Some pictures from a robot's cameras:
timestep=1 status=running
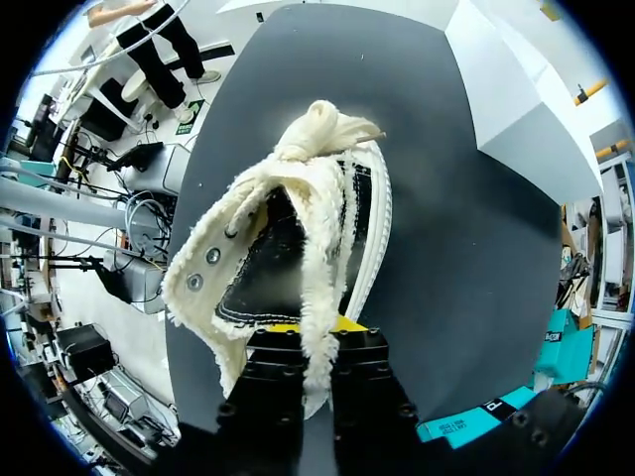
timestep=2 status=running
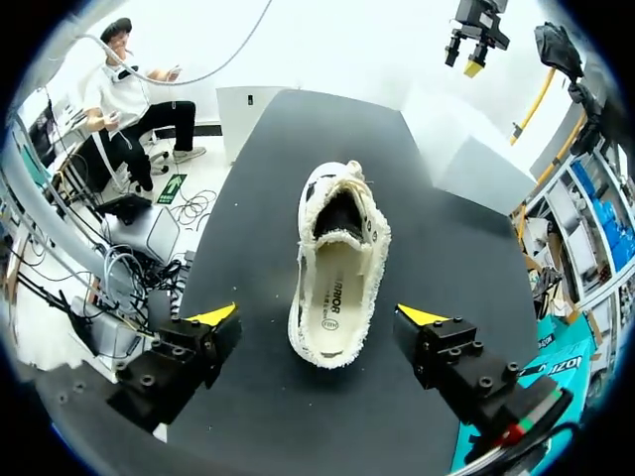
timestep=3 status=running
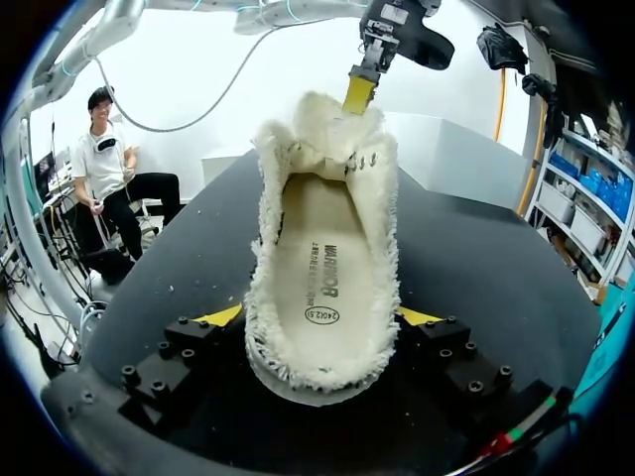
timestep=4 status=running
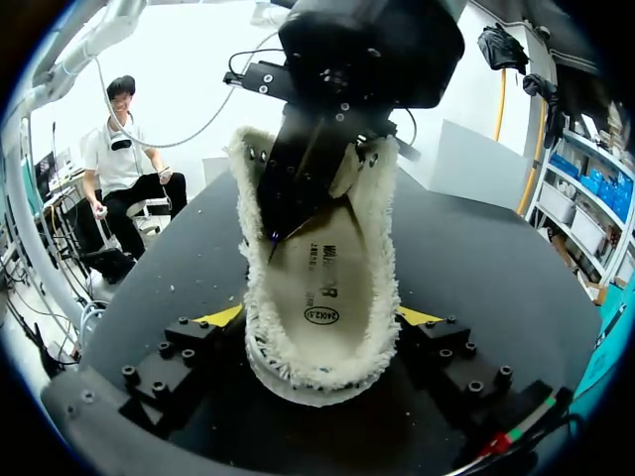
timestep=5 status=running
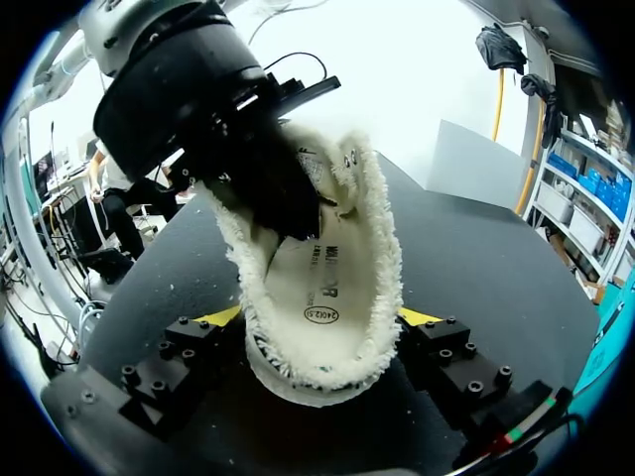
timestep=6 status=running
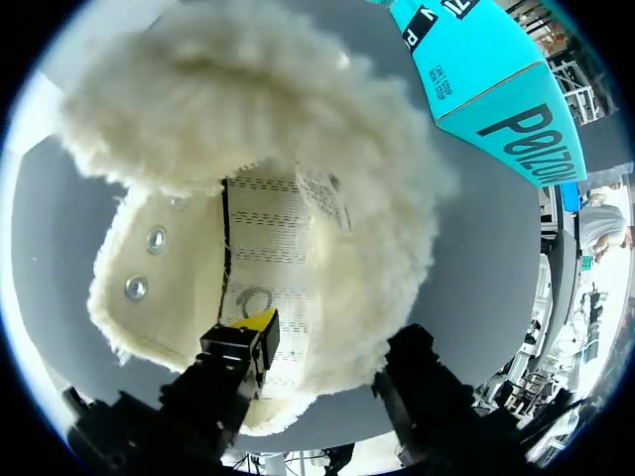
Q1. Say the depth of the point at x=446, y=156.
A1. approx. 18.5 centimetres

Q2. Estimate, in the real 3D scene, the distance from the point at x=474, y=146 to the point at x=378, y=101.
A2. approx. 15.3 centimetres

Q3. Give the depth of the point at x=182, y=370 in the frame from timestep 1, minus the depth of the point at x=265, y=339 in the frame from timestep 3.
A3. 13.5 centimetres

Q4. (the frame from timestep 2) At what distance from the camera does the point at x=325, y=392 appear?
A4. approx. 17.8 centimetres

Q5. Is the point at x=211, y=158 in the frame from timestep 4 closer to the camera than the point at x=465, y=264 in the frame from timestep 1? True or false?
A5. false

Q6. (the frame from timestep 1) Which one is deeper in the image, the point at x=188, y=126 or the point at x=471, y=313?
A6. the point at x=188, y=126

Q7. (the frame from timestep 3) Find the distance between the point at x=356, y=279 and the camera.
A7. approx. 12.5 centimetres

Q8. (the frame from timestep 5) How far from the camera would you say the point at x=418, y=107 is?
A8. approx. 118.4 centimetres

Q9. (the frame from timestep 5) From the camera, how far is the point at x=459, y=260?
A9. approx. 18.4 centimetres

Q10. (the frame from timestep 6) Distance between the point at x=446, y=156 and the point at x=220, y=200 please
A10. approx. 22.4 centimetres

